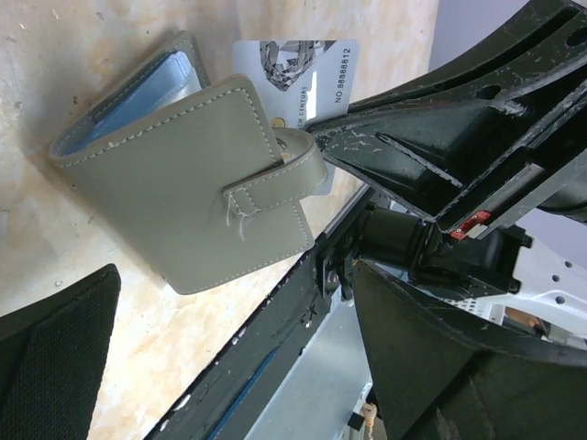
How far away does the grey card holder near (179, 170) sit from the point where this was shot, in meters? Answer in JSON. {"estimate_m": 0.141}
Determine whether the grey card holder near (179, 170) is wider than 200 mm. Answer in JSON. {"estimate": false}
